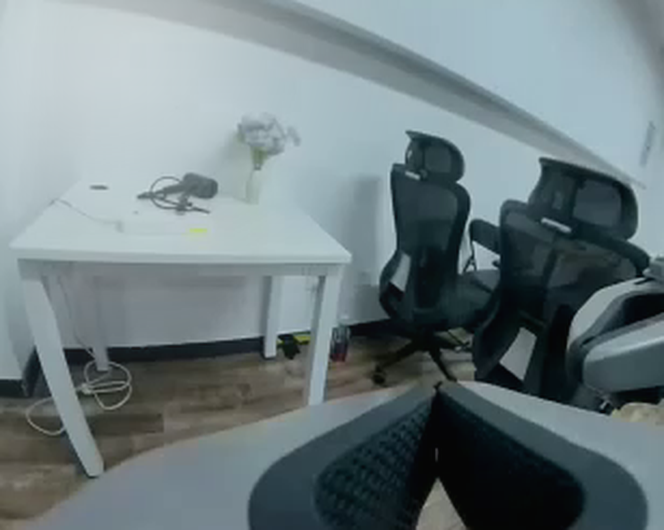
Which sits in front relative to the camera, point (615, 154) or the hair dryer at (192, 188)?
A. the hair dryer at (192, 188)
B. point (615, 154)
A.
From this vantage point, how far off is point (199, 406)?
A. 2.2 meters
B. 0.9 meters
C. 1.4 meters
C.
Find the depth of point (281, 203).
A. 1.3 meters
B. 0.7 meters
A.
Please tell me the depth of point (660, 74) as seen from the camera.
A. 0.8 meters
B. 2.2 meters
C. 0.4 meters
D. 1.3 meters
B.
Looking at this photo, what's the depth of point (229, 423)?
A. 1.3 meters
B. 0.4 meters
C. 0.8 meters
A.
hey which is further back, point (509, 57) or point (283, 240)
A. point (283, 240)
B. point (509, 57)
B.
